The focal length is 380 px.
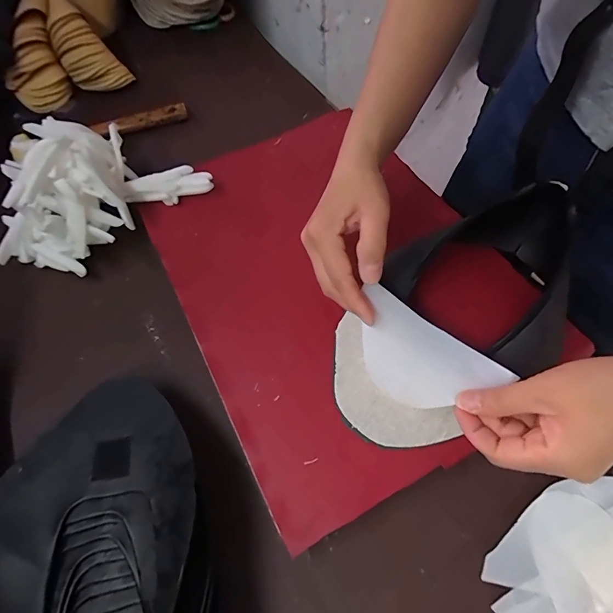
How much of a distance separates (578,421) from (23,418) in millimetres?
427

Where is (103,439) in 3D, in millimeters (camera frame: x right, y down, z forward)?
(-166, 108, 309)

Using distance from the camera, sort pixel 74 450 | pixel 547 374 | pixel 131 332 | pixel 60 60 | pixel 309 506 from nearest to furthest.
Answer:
pixel 547 374 < pixel 309 506 < pixel 74 450 < pixel 131 332 < pixel 60 60

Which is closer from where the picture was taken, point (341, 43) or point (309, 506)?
point (309, 506)

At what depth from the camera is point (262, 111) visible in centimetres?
81.9

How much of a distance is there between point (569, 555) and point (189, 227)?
434 millimetres

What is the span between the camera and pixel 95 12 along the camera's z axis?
63.2cm

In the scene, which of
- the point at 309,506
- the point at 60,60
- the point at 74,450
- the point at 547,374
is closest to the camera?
the point at 547,374

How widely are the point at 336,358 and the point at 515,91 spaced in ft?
1.18

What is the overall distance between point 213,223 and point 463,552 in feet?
1.24

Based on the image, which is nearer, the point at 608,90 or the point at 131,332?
the point at 608,90

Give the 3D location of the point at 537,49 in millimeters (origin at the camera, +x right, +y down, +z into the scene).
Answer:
(226, -251, 371)

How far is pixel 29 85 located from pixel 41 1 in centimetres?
11.4

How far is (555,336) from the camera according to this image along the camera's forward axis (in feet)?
1.02

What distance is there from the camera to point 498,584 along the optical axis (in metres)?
0.25

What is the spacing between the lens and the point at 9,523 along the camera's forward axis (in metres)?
0.28

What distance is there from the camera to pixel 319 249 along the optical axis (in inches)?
11.32

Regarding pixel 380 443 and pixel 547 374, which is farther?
pixel 380 443

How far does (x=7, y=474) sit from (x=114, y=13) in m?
0.76

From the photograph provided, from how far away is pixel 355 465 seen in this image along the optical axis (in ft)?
0.94

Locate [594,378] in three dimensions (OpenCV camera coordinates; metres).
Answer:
(0.169, 0.042, 0.223)

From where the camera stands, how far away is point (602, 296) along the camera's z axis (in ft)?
1.31

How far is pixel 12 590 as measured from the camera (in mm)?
256
